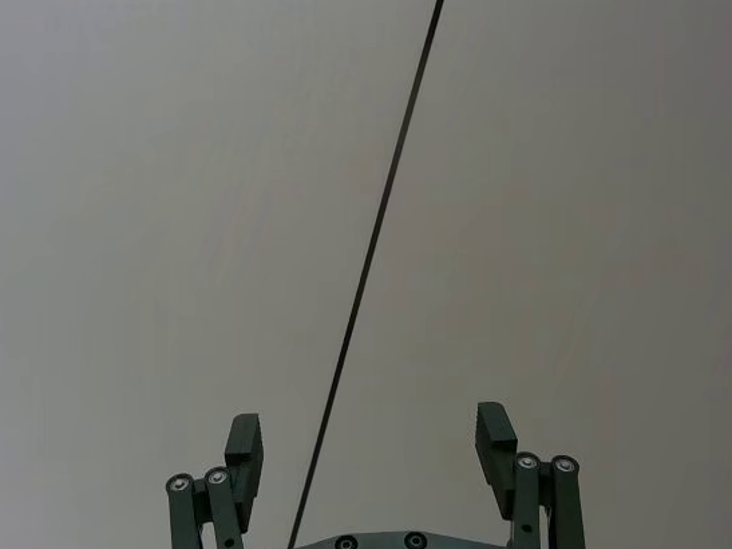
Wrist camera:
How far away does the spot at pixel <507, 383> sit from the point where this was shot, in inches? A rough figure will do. 13
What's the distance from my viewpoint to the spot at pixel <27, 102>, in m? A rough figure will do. 0.31
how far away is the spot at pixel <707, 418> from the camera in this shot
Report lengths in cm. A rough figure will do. 33
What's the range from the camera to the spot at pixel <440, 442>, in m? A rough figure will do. 0.34
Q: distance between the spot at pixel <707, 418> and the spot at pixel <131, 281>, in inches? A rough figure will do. 15
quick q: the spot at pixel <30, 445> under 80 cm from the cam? Yes.
